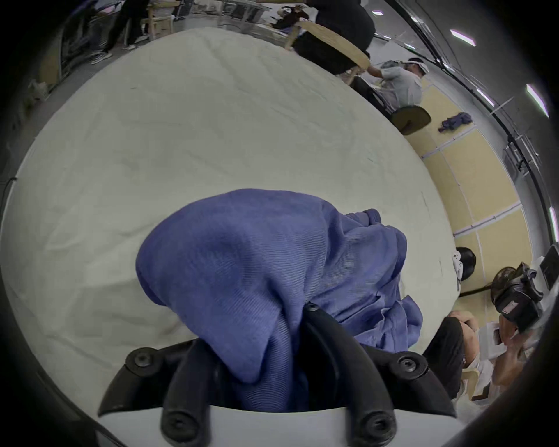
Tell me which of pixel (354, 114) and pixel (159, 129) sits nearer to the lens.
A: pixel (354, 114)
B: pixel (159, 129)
B: pixel (159, 129)
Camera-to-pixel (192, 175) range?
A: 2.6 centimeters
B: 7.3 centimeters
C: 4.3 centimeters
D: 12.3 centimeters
D: 12.3 centimeters
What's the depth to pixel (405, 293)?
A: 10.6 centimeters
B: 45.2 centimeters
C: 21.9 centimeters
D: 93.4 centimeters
C: 21.9 centimeters
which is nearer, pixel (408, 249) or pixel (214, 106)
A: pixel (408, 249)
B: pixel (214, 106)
B: pixel (214, 106)
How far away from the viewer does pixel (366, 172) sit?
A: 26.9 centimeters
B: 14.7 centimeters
A: 26.9 centimeters
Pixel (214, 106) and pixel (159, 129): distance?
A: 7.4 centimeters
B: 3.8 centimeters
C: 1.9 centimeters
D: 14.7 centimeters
A: 7.4 centimeters
